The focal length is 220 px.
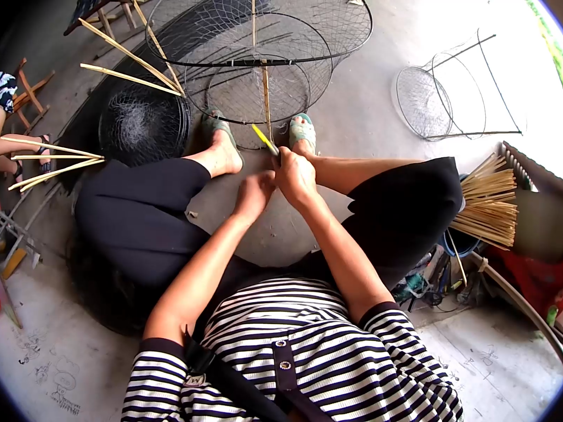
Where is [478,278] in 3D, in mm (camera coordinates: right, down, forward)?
(1001, 345, 717)

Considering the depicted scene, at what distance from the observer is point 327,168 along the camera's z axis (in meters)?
0.509

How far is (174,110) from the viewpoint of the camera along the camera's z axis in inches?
20.12

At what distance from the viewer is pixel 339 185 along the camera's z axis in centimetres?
48.5

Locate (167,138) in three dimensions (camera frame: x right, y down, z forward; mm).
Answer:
(-321, -204, 525)

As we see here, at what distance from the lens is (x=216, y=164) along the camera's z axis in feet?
1.746

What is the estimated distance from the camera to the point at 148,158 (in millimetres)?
549

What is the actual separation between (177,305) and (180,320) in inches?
1.00

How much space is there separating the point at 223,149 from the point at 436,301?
1.033m

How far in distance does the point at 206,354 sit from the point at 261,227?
480 mm

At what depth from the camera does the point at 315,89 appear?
62.0 cm

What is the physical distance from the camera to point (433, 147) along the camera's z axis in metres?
0.717

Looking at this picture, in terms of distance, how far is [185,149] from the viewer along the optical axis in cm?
60.8

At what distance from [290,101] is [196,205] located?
0.444 m

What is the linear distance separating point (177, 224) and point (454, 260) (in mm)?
1119

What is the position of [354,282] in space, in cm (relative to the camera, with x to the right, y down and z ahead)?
(11.4, 11.2, 31.4)

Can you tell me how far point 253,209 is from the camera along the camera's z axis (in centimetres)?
37.9
